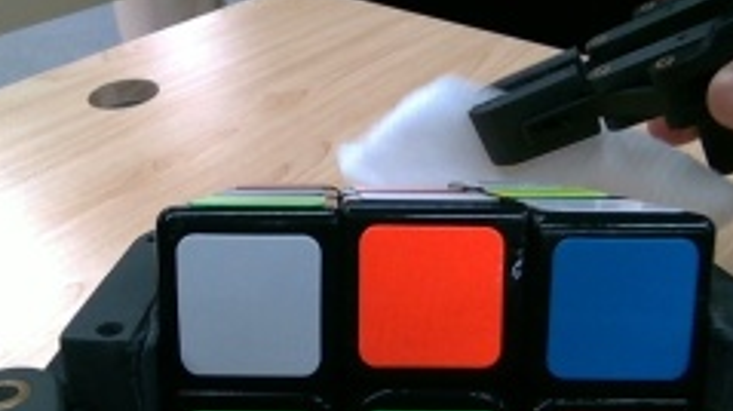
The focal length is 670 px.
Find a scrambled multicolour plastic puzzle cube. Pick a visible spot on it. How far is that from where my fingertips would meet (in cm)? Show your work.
Where the fingertips would meet: at (393, 269), depth: about 11.2 cm
Scrambled multicolour plastic puzzle cube: at (430, 345), depth: about 6.9 cm
Ahead = object depth - fingertip depth = 6.9 - 11.2 = -4.3 cm
Right of the fingertips: about 0.0 cm
Down from the fingertips: about 0.7 cm
Total distance = sqrt(ahead^2 + right^2 + down^2) = sqrt((-4.3)^2 + 0.0^2 + 0.7^2) = 4.4 cm
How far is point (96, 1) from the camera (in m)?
1.682
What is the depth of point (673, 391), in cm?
6.9
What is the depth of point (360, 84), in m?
0.465
